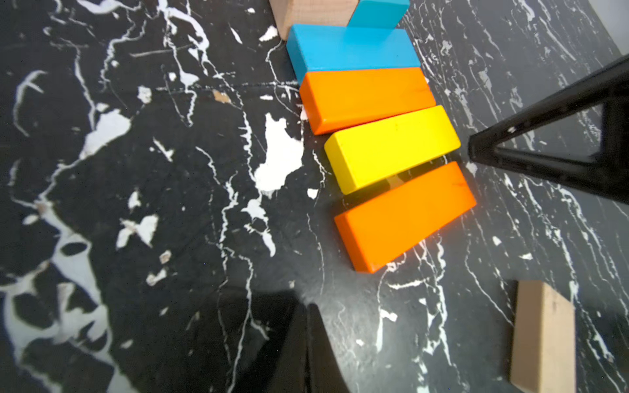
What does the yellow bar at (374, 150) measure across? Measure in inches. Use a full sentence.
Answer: A gripper closing on the yellow bar at (374, 150) needs an opening of about 1.2 inches.
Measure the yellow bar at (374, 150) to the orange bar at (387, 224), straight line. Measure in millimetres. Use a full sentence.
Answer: As the crow flies, the yellow bar at (374, 150) to the orange bar at (387, 224) is 37 millimetres.
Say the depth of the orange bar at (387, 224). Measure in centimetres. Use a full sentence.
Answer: The depth of the orange bar at (387, 224) is 11.0 centimetres.
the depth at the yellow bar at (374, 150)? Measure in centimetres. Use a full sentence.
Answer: The distance between the lens and the yellow bar at (374, 150) is 11.9 centimetres.
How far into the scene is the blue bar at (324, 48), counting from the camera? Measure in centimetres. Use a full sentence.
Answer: Seen from the camera, the blue bar at (324, 48) lies at a depth of 12.6 centimetres.
